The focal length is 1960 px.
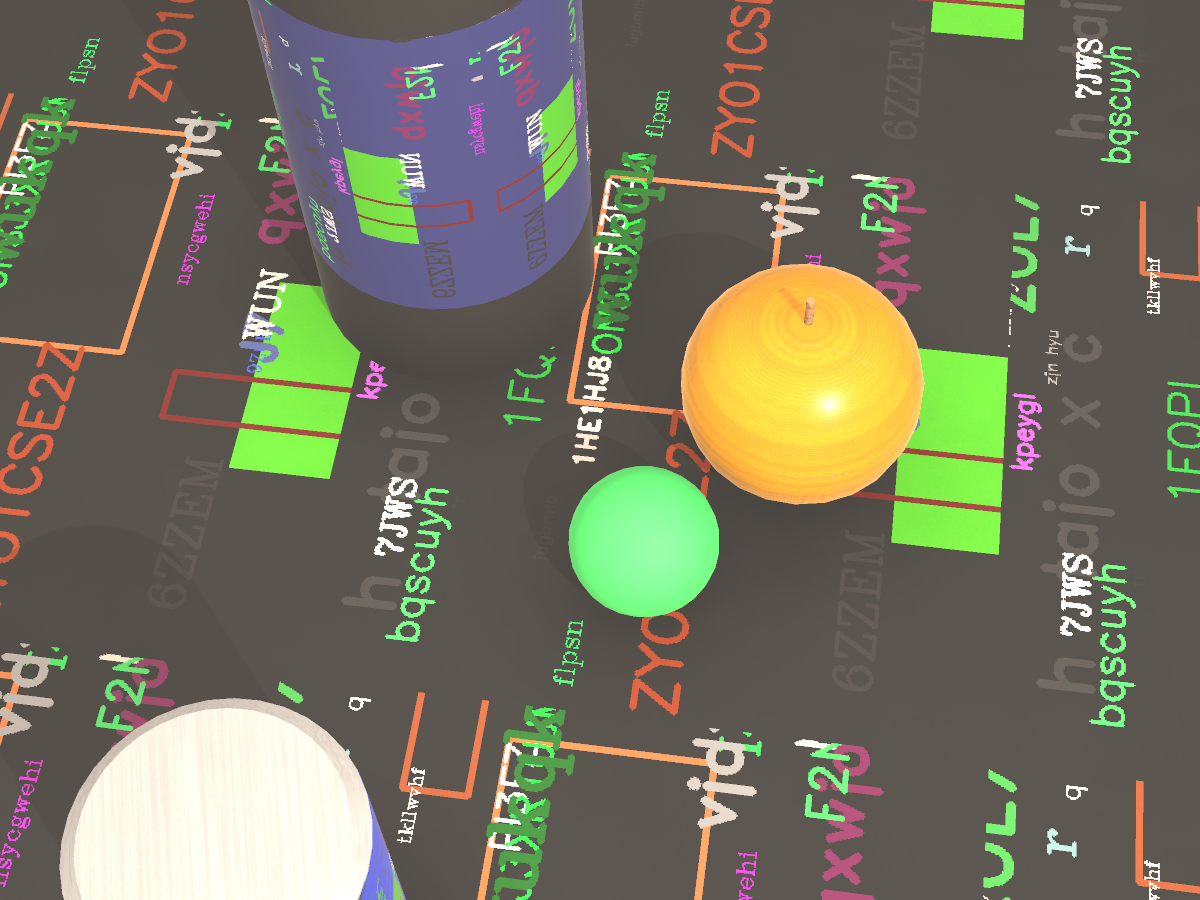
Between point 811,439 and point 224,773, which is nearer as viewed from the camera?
point 224,773

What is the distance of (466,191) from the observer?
1.743 ft

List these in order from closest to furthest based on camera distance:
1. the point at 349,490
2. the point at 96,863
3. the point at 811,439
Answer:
the point at 96,863 → the point at 811,439 → the point at 349,490

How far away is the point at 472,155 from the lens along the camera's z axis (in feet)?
1.70

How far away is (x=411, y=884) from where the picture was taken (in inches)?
20.86

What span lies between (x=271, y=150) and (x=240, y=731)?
0.29 metres

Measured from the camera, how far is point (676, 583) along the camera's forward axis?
540mm

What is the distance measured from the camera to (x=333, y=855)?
40.8cm

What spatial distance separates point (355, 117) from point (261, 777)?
0.18 m

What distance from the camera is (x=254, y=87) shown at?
2.212 feet

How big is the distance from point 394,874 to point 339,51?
0.20m

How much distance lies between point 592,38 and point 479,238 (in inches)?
6.24

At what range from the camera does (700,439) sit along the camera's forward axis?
56.1 centimetres

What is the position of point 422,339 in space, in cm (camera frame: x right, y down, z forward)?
(-5.4, -3.3, 59.2)

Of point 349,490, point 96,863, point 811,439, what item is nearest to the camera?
point 96,863

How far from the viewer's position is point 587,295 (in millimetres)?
624

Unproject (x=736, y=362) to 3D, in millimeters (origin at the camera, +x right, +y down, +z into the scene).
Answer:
(38, -24, 542)

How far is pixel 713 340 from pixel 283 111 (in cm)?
13.4

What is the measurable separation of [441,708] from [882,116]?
0.836ft

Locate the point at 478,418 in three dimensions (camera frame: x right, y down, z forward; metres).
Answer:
(-0.037, -0.010, 0.604)

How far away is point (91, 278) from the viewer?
635mm

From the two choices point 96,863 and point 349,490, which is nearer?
point 96,863
